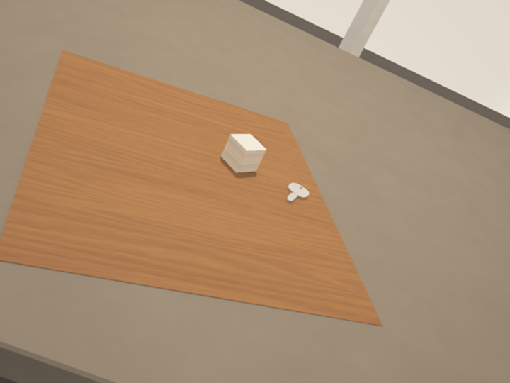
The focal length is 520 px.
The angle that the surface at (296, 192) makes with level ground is 2 degrees.
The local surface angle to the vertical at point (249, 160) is 0 degrees.
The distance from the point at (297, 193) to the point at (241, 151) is 8 cm.
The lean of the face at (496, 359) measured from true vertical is 90 degrees.
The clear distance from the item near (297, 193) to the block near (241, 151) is 4 cm.
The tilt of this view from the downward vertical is 61 degrees.
